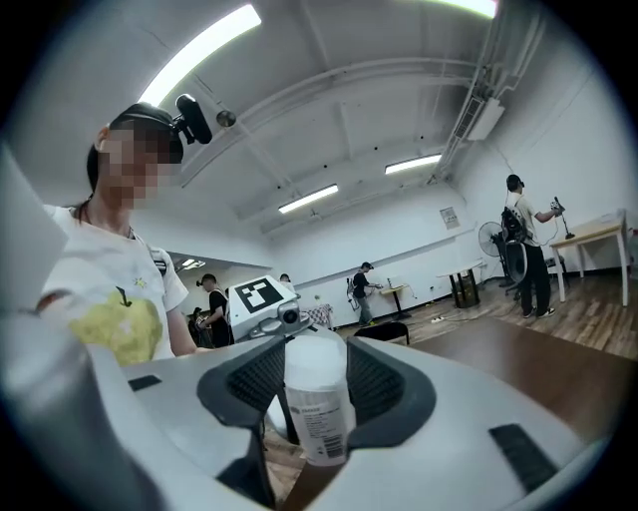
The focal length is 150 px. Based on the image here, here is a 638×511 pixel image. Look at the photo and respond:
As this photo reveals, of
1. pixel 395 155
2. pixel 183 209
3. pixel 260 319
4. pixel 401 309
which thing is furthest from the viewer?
pixel 401 309

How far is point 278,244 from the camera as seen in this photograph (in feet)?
14.156

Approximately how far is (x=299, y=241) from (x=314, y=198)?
5.488ft

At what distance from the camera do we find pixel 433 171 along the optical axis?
2756 millimetres

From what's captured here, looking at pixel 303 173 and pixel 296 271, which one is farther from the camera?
pixel 296 271

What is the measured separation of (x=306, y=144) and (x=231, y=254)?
2.481 metres

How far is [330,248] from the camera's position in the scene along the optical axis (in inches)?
152.55

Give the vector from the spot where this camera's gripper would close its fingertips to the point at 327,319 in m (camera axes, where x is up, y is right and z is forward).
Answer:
(-1.352, 0.219, 3.387)

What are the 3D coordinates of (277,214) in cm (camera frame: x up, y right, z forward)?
(121.8, -105.5, 370.6)

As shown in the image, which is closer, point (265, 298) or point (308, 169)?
point (265, 298)

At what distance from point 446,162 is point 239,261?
514.3 cm

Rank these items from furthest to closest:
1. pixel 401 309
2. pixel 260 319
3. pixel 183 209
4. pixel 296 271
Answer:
pixel 296 271 → pixel 401 309 → pixel 183 209 → pixel 260 319

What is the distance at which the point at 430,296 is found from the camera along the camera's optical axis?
122.88 inches

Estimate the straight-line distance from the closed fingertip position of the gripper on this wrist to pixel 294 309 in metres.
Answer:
0.074

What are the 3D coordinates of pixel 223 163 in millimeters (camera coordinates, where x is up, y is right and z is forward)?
(1612, -1554, 1976)

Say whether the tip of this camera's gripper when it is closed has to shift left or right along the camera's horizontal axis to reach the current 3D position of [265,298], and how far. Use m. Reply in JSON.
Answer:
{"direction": "left", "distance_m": 0.061}

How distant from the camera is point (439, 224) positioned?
10.255 feet

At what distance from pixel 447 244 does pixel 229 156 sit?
4.882m

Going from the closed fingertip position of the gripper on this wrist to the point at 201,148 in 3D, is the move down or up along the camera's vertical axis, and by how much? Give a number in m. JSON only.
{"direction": "up", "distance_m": 1.643}

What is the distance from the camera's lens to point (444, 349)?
48.1 centimetres

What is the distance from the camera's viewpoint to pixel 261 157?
2089 millimetres

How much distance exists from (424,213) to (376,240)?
4.742 feet

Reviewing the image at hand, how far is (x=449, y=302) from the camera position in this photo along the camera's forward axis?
2.662 metres

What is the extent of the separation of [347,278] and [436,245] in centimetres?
239.1

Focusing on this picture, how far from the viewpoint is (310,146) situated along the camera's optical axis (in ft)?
7.162

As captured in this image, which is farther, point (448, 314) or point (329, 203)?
point (329, 203)

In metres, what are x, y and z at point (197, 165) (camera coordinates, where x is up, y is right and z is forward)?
(1.488, -1.864, 1.722)
